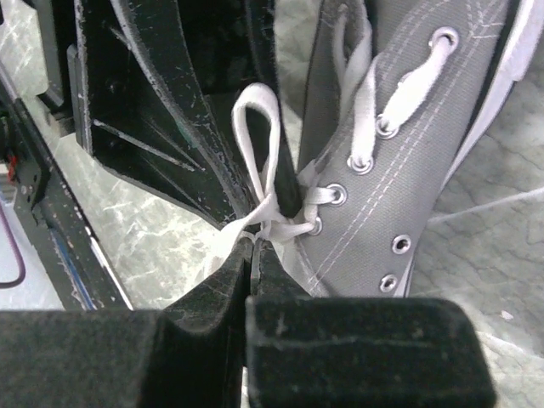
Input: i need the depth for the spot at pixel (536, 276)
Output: 153 mm.
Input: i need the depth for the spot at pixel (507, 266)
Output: 159 mm.
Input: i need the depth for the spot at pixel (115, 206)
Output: 340 mm.
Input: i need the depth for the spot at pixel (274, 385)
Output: 30 mm.
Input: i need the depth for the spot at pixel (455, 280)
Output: 173 mm.
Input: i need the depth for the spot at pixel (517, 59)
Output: 130 mm.
